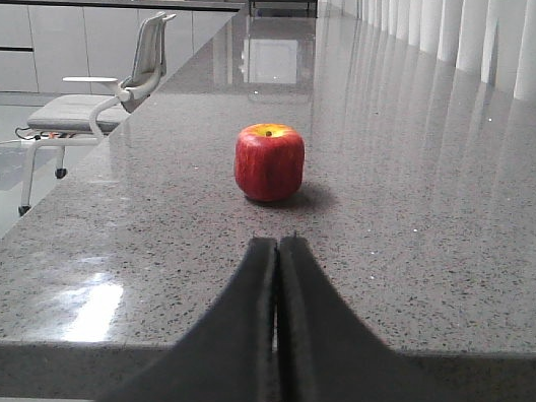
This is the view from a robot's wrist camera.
gripper aperture needed for the apple? Use cm. Leave out the unit.
Answer:
6.2
How far into the scene is the apple, counting from the camera? Use cm. Leave out the unit.
Answer:
44.5
